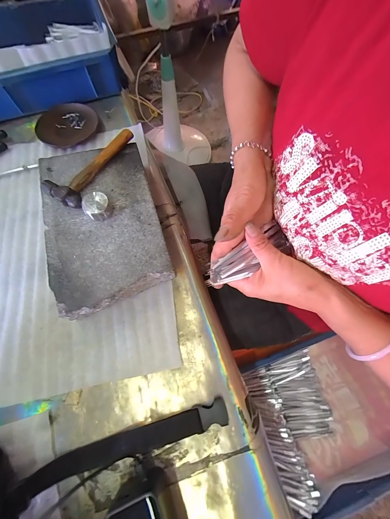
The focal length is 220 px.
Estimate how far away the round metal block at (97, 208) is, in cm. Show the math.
Edges: (81, 207), (112, 207)
Physical size across the line of sight ≈ 4.1 cm
Size in pixels = 112 - 81 = 31 px
Depth = focal length · physical size / size in pixels = 220 · 4.1 / 31 = 29.1 cm
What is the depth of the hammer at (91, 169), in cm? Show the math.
Edges: (44, 191), (133, 134)
Physical size across the line of sight ≈ 15.5 cm
Size in pixels = √((133 - 44)² + (191 - 134)²) = 106 px
Depth = focal length · physical size / size in pixels = 220 · 15.5 / 106 = 32.2 cm
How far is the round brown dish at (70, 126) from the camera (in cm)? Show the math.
Edges: (35, 125), (98, 125)
Physical size across the line of sight ≈ 12.3 cm
Size in pixels = 98 - 35 = 63 px
Depth = focal length · physical size / size in pixels = 220 · 12.3 / 63 = 43.0 cm
